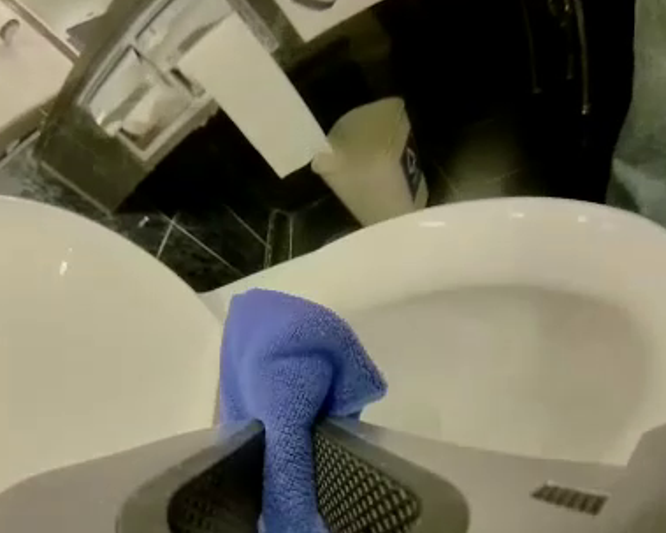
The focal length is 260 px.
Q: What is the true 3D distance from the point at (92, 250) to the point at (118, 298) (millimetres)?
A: Straight-line distance, the point at (92, 250) to the point at (118, 298): 64 millimeters.
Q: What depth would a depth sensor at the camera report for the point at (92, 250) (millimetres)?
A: The photo places the point at (92, 250) at a depth of 220 millimeters.
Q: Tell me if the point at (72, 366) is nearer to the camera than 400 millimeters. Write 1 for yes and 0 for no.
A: 1
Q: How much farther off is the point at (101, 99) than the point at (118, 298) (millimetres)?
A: The extra depth of the point at (101, 99) over the point at (118, 298) is 70 millimeters.
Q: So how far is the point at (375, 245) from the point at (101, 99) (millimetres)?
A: A straight line from the point at (375, 245) to the point at (101, 99) would be 479 millimeters long.
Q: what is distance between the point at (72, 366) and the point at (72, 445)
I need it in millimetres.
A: Taking depth into account, the point at (72, 366) and the point at (72, 445) are 73 millimeters apart.
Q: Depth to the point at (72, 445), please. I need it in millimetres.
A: The photo places the point at (72, 445) at a depth of 128 millimeters.
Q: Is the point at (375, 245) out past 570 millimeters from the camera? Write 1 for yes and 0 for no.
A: 0
